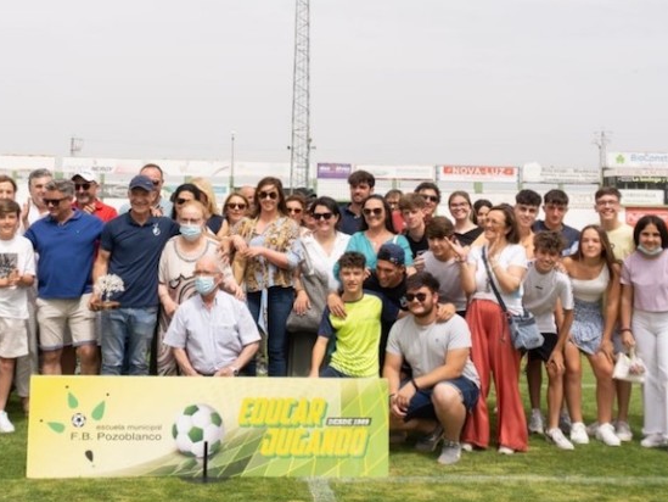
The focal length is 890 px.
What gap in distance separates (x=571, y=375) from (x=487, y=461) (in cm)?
107

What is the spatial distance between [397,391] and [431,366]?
274mm

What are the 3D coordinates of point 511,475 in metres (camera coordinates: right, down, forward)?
(1.04, 1.33, 5.35)

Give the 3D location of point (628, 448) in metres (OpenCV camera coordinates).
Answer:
(1.98, 1.34, 6.21)

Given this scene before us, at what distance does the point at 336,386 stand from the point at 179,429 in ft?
3.06

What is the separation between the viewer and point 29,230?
6.31m

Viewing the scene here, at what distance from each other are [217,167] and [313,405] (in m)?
61.2

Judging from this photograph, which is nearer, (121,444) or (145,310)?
(121,444)

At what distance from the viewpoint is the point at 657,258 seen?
6.26 metres

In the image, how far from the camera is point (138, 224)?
20.5ft

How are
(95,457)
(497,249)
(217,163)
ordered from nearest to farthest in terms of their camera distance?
1. (95,457)
2. (497,249)
3. (217,163)

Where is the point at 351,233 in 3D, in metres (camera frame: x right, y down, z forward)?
(0.12, -0.14, 6.97)

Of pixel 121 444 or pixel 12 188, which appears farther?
pixel 12 188

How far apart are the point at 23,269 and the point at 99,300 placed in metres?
0.56

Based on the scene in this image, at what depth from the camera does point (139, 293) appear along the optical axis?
6129 millimetres

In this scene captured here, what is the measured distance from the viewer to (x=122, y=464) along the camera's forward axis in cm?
492

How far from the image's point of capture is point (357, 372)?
18.8ft

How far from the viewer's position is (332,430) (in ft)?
16.8

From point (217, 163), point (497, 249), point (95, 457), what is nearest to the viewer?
point (95, 457)

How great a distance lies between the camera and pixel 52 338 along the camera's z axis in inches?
243

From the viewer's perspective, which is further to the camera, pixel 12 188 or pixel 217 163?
pixel 217 163

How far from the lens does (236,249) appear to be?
6333mm

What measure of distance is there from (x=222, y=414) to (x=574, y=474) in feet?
7.08
